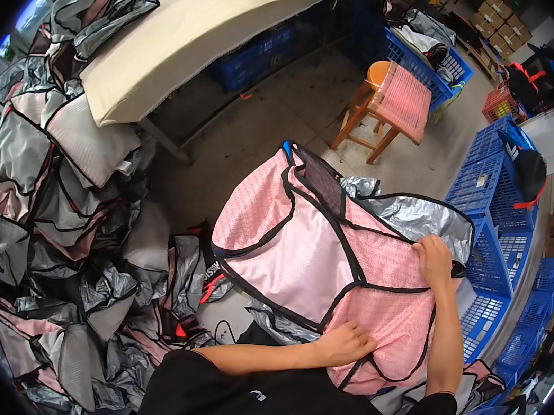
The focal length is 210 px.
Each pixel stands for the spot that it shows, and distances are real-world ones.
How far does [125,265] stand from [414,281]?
39.44 inches

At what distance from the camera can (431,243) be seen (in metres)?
0.370

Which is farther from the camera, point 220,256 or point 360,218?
point 360,218

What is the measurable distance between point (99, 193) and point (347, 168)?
1237mm

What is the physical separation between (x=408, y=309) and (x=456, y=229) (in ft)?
0.816

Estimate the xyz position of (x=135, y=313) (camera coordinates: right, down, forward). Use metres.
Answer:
(-0.693, 0.514, 0.761)

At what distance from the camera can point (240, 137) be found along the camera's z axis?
1.211 meters

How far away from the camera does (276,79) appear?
1216 mm

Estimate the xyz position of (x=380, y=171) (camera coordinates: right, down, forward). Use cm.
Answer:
(63.2, -22.2, 118.3)

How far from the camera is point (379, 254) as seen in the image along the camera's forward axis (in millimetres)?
444

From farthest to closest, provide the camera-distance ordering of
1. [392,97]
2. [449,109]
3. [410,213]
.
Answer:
[449,109], [392,97], [410,213]

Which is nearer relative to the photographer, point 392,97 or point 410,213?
point 410,213

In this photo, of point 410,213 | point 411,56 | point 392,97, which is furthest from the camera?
point 411,56

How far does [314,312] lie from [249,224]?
0.792 ft

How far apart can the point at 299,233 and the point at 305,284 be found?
11.3 centimetres

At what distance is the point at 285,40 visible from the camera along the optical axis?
1.039 metres

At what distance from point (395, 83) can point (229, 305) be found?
1.309m

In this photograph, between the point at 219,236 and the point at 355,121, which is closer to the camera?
the point at 219,236

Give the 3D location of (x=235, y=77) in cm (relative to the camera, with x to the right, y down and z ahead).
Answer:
(-26.2, -79.5, 110.1)

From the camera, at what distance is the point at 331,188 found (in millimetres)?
531

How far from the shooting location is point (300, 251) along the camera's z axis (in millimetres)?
421

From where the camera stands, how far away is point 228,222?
18.27 inches

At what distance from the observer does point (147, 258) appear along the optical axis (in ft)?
2.479
